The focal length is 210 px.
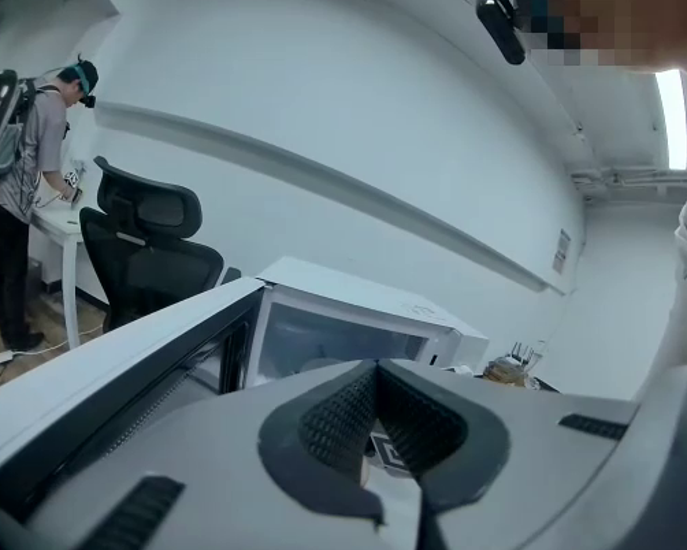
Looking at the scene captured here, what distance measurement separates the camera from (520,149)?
135.1cm

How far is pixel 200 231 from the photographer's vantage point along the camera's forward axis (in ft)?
3.961

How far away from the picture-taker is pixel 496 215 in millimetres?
1438

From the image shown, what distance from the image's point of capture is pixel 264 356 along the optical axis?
0.428 m

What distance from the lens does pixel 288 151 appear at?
42.28 inches

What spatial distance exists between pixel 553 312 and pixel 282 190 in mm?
3864

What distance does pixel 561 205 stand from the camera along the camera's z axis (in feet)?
5.356

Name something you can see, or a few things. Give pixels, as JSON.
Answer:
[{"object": "person", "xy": [25, 199]}, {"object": "black office chair", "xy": [141, 248]}]

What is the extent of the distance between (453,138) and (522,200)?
0.985 meters

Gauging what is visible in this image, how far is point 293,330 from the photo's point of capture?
591 mm

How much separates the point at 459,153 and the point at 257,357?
1.728 metres

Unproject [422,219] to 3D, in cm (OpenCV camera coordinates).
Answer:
(60.2, -42.8, 147.6)

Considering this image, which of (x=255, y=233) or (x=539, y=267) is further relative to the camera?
(x=539, y=267)

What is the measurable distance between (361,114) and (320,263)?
3.346ft

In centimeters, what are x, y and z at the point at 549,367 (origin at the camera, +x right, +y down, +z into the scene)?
(295.6, 146.0, 204.1)

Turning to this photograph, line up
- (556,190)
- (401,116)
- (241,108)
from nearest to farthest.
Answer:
(241,108) < (401,116) < (556,190)

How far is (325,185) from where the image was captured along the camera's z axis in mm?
1294

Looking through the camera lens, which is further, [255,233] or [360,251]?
[360,251]
